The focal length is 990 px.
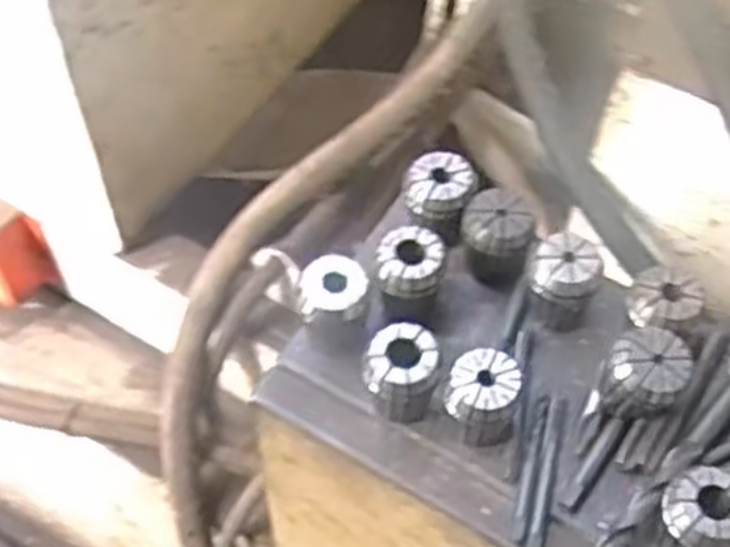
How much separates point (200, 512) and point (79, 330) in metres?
0.216

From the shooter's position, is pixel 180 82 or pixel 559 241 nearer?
pixel 559 241

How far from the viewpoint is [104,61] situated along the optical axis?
0.646 metres

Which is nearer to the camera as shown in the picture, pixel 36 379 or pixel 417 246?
pixel 417 246

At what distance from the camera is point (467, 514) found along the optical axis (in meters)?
0.401

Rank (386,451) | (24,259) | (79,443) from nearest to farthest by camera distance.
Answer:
1. (386,451)
2. (24,259)
3. (79,443)

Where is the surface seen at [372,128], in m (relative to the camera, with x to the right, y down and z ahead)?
(0.006, -0.104, 0.712)

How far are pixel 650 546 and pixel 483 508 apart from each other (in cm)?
6.7

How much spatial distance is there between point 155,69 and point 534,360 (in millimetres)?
390

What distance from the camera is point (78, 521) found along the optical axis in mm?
1178

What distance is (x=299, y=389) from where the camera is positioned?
42.5 cm

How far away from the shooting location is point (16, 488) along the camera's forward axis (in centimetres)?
122.8

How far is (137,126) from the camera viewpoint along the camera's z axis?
2.327 ft

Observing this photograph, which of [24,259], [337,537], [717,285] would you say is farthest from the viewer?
[24,259]

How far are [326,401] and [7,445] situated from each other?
93.4cm

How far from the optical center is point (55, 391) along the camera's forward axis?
2.802ft

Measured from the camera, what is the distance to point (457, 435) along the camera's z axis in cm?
41.6

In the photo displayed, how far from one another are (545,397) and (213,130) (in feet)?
1.504

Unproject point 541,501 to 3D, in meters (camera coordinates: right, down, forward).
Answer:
(0.071, 0.091, 0.396)

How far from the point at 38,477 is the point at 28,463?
0.076ft

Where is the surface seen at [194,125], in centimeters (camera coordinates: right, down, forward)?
(-13.2, -11.5, 77.3)

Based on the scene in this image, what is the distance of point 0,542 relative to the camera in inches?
55.26

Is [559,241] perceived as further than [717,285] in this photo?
No
